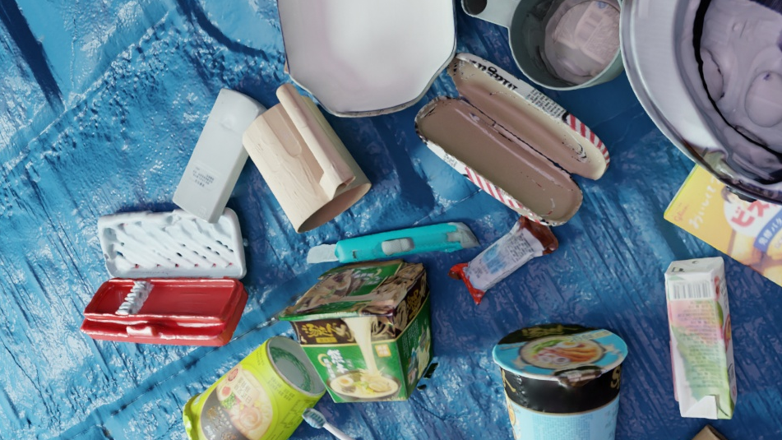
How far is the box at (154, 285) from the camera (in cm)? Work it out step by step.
Opposite edges: (85, 307), (244, 307)
True size across the view ≈ 17.5 cm
Apparent size = 244 - 85 = 159 px
Focal length ≈ 750 px
Depth = focal length * true size / apparent size = 750 * 17.5 / 159 = 82.5 cm
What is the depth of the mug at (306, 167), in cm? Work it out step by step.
Opposite edges: (277, 88), (354, 204)
True size across the view ≈ 12.8 cm
Apparent size = sqrt((354 - 277)^2 + (204 - 88)^2) = 139 px
Depth = focal length * true size / apparent size = 750 * 12.8 / 139 = 69.1 cm
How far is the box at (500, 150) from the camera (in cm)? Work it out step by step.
Opposite edges: (447, 67), (605, 172)
True size across the view ≈ 15.8 cm
Apparent size = sqrt((605 - 447)^2 + (172 - 67)^2) = 190 px
Depth = focal length * true size / apparent size = 750 * 15.8 / 190 = 62.4 cm
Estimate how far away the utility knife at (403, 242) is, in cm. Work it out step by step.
Opposite edges: (306, 257), (472, 233)
True size across the view ≈ 16.4 cm
Apparent size = sqrt((472 - 306)^2 + (257 - 233)^2) = 168 px
Depth = focal length * true size / apparent size = 750 * 16.4 / 168 = 73.2 cm
